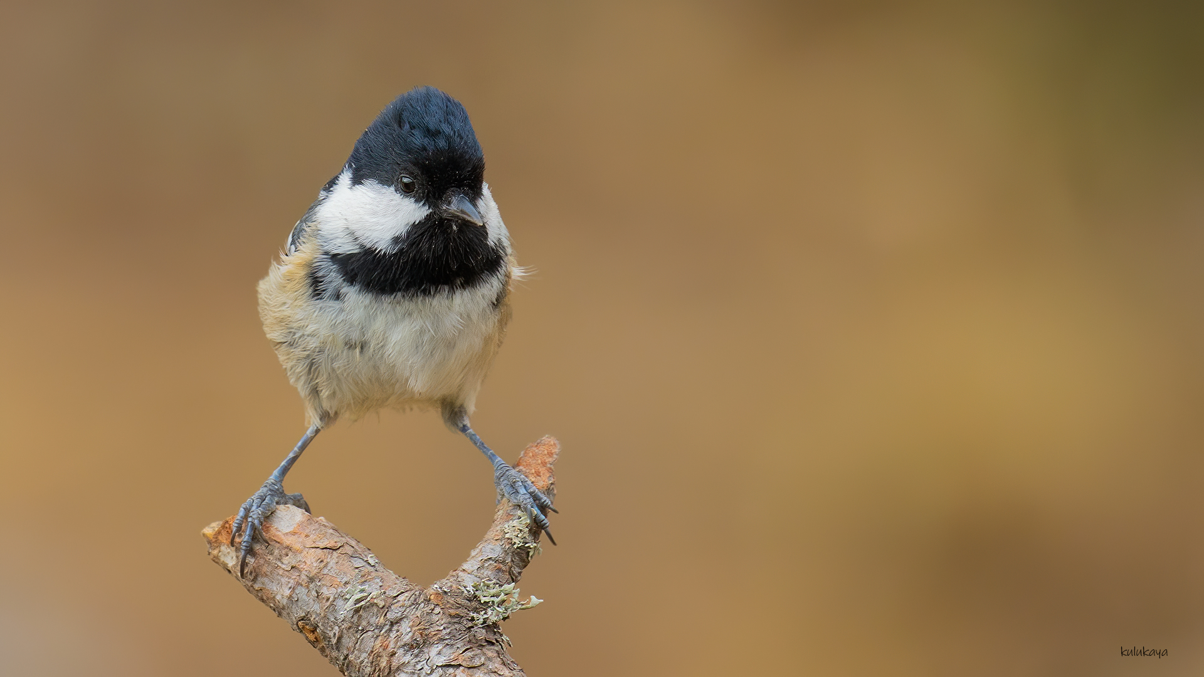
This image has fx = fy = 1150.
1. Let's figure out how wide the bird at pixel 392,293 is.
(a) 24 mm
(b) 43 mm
(b)
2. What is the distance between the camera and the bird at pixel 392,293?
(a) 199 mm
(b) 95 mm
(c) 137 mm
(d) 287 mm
(a)
